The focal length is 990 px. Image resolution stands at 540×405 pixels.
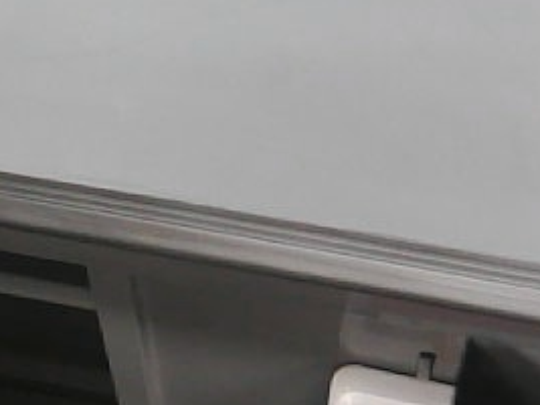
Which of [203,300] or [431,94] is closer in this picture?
[431,94]

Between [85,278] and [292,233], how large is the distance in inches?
5.81

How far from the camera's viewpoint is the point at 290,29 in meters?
0.311

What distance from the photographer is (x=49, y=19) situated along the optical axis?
32.4 centimetres

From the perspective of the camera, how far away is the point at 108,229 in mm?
341

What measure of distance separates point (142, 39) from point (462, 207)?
0.116 metres

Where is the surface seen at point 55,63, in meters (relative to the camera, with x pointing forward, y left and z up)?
(0.329, 0.073, 0.047)

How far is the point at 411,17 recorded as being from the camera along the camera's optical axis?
30.3cm

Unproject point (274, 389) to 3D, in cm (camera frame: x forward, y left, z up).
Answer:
(48.5, -0.1, -9.0)

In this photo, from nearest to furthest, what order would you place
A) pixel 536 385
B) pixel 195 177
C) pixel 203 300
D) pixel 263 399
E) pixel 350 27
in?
pixel 536 385 < pixel 350 27 < pixel 195 177 < pixel 203 300 < pixel 263 399

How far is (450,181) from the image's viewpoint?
1.041ft

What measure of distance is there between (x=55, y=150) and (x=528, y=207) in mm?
157

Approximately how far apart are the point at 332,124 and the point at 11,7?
11.5 centimetres

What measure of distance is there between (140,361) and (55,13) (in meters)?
0.207

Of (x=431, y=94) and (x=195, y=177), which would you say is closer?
(x=431, y=94)

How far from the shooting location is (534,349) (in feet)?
1.154

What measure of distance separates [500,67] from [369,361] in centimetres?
18.7

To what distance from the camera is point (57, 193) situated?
0.343m

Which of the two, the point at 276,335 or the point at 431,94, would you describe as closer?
the point at 431,94

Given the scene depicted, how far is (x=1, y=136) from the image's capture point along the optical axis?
34.2 centimetres

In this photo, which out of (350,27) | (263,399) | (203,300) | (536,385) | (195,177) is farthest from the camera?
(263,399)

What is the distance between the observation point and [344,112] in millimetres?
316

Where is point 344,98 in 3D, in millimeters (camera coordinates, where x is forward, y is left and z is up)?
(315, -24, 33)
